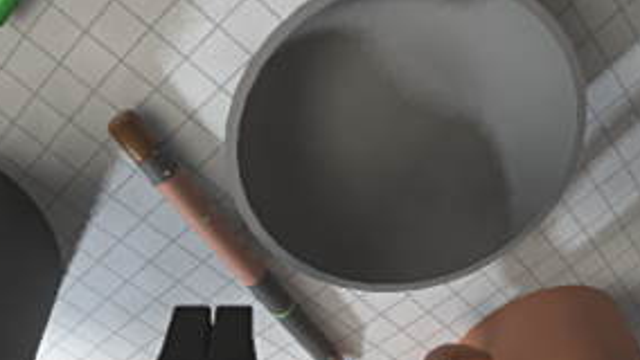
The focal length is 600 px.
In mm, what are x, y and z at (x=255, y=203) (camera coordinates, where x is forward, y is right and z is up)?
(156, -17, -6)

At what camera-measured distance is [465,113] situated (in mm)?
171

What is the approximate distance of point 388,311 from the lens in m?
0.219

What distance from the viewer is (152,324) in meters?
0.213

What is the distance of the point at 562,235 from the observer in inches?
8.13

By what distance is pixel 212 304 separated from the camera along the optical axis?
209 mm

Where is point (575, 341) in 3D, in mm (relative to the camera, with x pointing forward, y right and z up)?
(197, 93, -57)

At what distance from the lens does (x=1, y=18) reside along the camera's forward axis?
0.453 feet

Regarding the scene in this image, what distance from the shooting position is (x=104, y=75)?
158 millimetres

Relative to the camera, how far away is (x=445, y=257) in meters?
0.176

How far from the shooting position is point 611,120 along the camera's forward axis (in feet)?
0.596

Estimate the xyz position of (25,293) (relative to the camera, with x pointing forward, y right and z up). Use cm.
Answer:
(15.9, -8.6, -3.4)
